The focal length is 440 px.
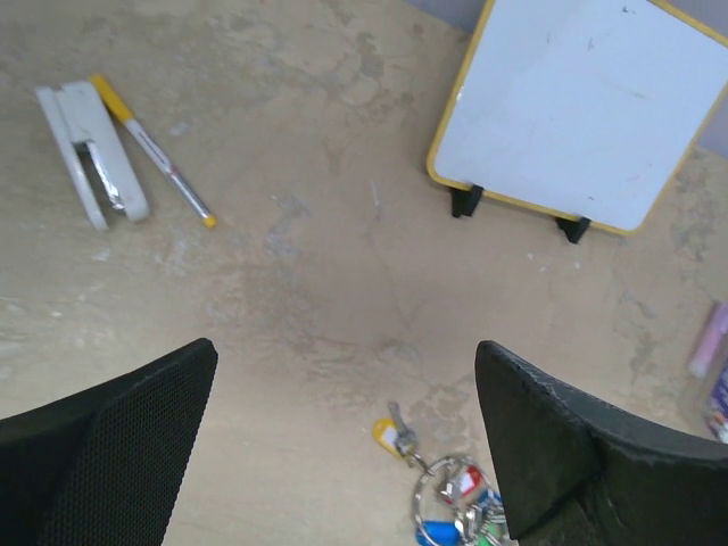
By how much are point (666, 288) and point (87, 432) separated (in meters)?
0.67

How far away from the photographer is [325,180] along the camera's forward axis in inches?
16.11

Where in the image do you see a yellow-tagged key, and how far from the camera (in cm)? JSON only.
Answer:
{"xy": [393, 435], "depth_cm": 41.3}

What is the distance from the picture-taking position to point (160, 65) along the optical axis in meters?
0.36

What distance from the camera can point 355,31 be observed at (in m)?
0.43

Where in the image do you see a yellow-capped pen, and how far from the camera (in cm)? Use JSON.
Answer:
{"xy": [151, 149], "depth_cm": 34.5}

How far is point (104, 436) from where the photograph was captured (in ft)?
0.28

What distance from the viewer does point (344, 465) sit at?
0.39 meters

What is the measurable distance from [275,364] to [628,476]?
0.34 m

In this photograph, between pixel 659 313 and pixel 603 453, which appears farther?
pixel 659 313

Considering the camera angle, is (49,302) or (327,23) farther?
(327,23)

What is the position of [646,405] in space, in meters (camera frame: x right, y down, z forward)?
(0.346, 0.161, 0.547)

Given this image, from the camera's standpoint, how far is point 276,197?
390mm

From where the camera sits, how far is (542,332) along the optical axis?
1.616 ft

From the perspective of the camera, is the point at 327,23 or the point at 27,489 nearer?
the point at 27,489

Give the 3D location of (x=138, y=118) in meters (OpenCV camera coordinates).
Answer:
(-0.186, -0.127, 0.351)

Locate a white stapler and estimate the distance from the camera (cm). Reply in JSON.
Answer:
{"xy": [92, 154], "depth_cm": 31.5}

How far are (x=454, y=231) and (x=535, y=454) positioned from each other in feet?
1.23

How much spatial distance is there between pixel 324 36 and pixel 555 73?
21.9 centimetres

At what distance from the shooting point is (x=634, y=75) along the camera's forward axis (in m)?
0.42
